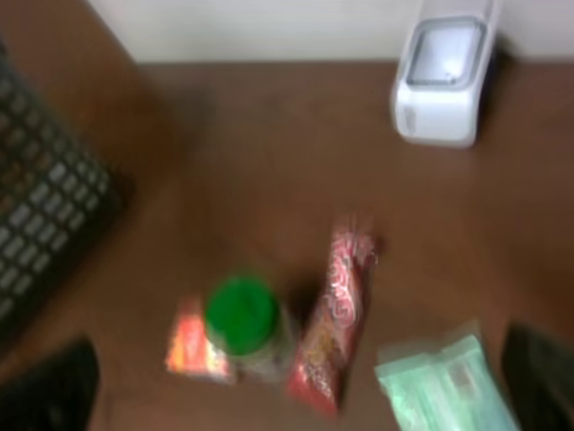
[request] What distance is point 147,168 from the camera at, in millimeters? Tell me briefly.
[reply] Seen from the camera, point 147,168 lies at a depth of 668 millimeters.
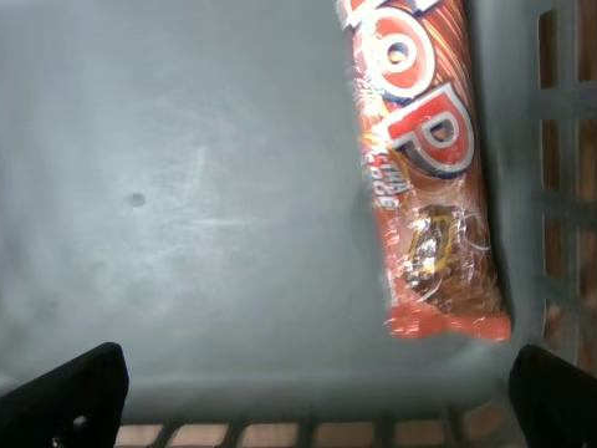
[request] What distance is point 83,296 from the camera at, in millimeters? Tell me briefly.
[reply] Seen from the camera, point 83,296 lies at a depth of 218 millimeters.
